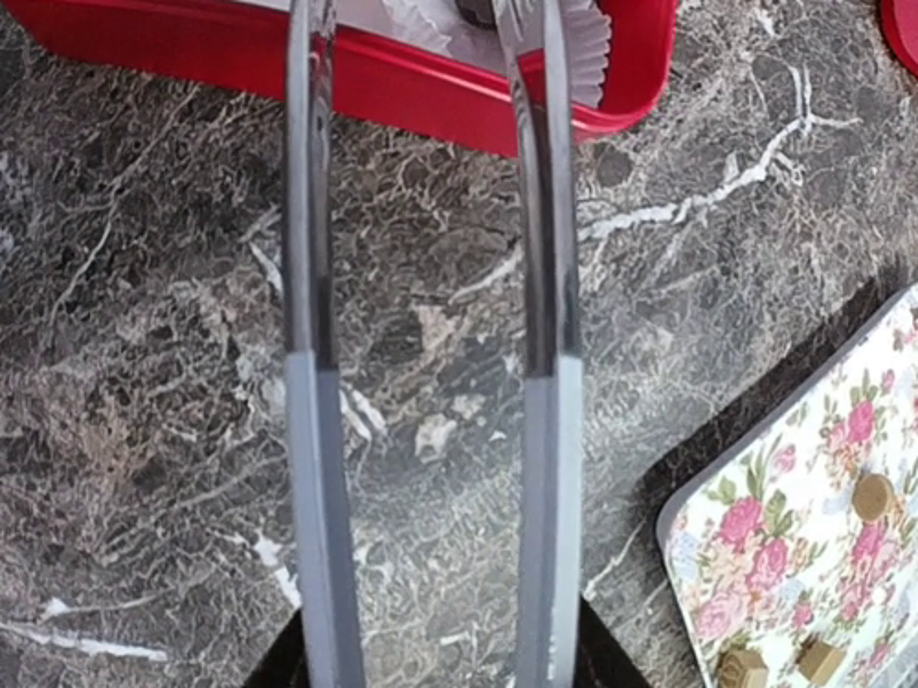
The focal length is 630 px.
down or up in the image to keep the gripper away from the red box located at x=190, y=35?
down
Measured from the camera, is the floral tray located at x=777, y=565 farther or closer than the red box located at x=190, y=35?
farther
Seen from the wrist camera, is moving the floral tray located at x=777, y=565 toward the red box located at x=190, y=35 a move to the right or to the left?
left
